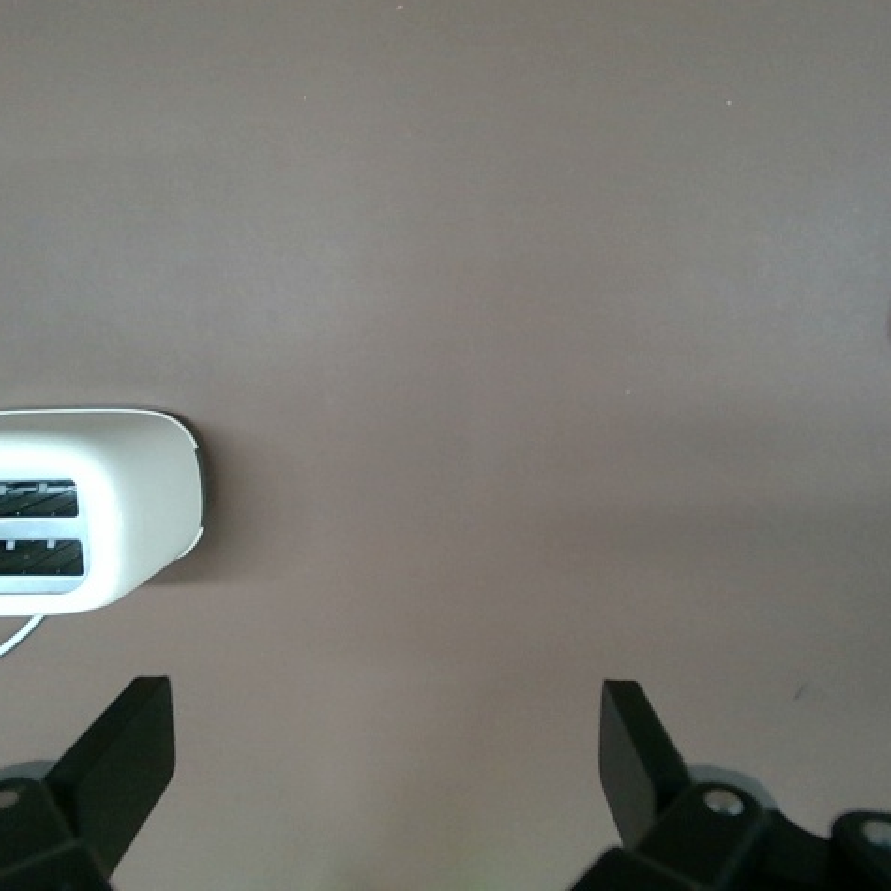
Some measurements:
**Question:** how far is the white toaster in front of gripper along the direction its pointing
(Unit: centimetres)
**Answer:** 34.6 centimetres

